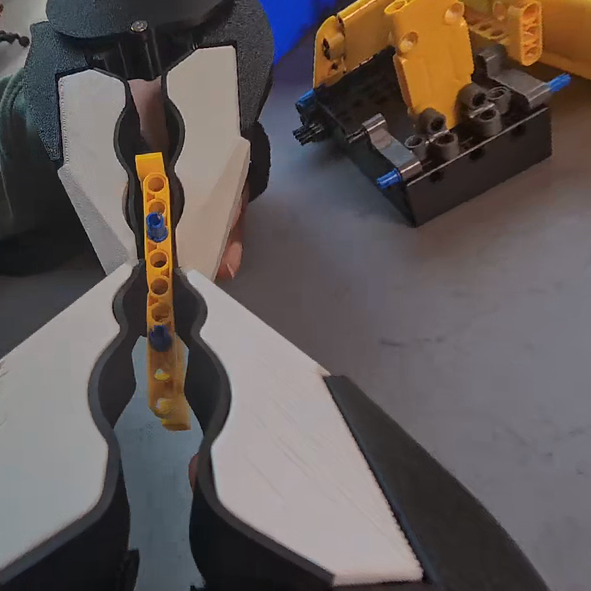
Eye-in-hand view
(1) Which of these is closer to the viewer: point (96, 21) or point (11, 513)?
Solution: Point (11, 513).
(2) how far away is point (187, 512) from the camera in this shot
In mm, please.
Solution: 191 mm.
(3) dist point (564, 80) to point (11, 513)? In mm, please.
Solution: 234 mm.
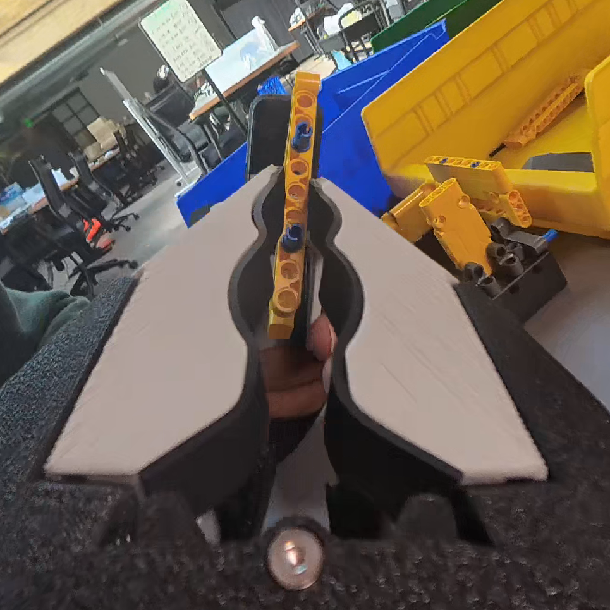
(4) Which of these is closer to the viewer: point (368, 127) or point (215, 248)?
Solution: Point (215, 248).
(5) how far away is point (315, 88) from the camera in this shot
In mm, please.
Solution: 139 mm.
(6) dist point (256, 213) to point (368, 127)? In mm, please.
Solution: 315 mm.
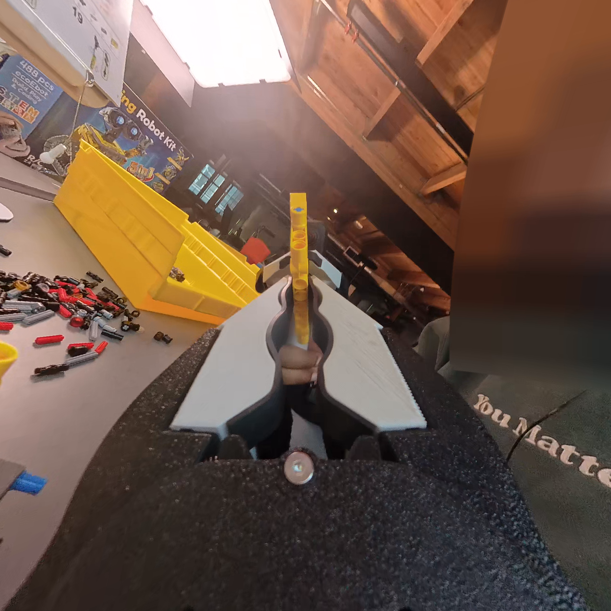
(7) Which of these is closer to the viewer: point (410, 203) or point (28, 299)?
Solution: Point (28, 299).
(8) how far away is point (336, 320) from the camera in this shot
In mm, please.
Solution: 101 mm.
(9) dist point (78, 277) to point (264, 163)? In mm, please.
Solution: 5386 mm.
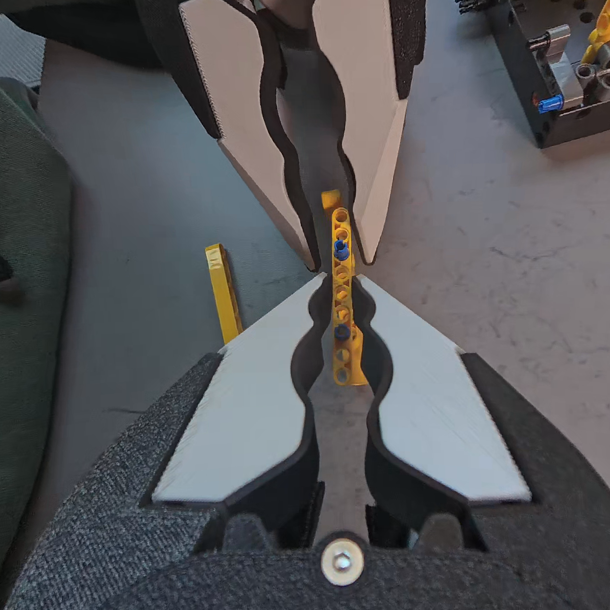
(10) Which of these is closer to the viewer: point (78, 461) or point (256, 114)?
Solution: Point (256, 114).
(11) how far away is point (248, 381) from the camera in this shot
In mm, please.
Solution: 88 mm.
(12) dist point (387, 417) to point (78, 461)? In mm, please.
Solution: 190 mm.
